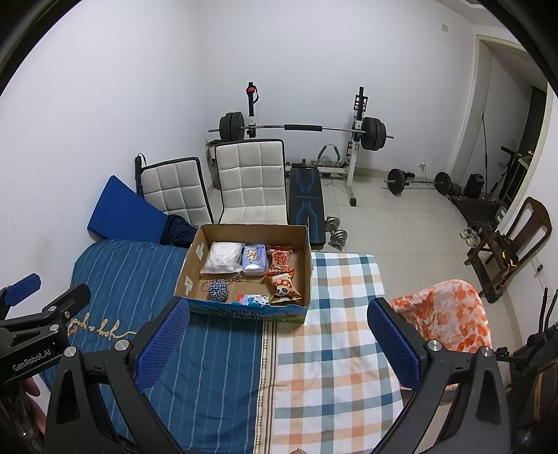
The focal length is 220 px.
[request] The white soft bag seen at <223, 262> is how far from the camera?
[A] 1.20 metres [B] 0.60 metres
[reply] [B] 0.60 metres
[request] I need to know: is the point at <174, 184> nearer the camera than the open cardboard box seen at <190, 265> is?
[A] No [B] Yes
[reply] [A] No
[request] I'd like the distance from the camera to the point at <437, 259>.
[A] 4.04 metres [B] 0.90 metres [C] 2.45 metres [D] 1.49 metres
[reply] [D] 1.49 metres
[request] What distance is there between the orange-white blanket seen at <446, 314> and the white soft bag seen at <223, 262>?
[A] 0.70 metres [B] 1.13 metres
[reply] [A] 0.70 metres
[request] If you measured straight from the blue tissue pack seen at <254, 262> to the barbell bench seen at <303, 195> with a ruler, what would you get?
[A] 1.26 metres [B] 4.26 metres [C] 2.32 metres
[reply] [A] 1.26 metres
